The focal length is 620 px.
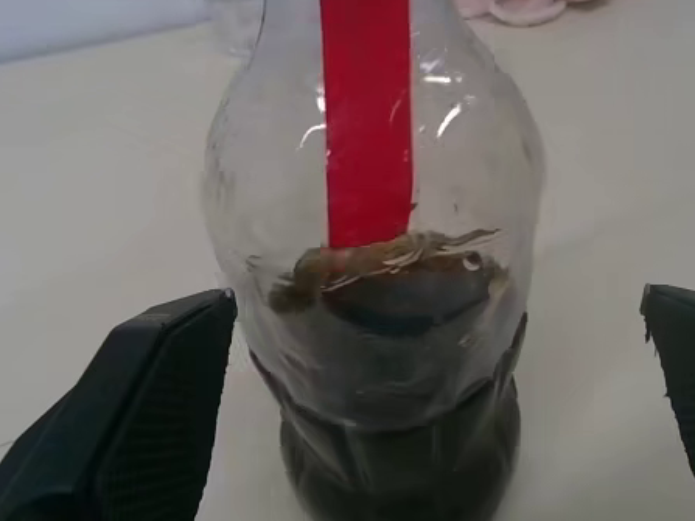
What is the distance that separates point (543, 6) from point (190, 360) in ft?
1.383

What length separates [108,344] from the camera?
7.6cm

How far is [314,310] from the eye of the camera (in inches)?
3.64

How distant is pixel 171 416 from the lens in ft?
0.249

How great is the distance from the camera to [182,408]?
0.261 ft

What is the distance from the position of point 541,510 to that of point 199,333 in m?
0.109

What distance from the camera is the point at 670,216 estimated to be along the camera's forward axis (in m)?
0.231

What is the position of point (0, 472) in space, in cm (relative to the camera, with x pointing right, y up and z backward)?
(-3.4, -2.1, -6.3)

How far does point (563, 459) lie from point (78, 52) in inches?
17.13

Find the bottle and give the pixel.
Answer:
(372, 248)

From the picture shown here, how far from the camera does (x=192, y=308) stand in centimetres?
9.0

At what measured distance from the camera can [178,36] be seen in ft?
1.486

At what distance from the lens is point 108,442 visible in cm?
6.3

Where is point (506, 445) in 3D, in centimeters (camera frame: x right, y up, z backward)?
(3.9, -4.6, -15.0)
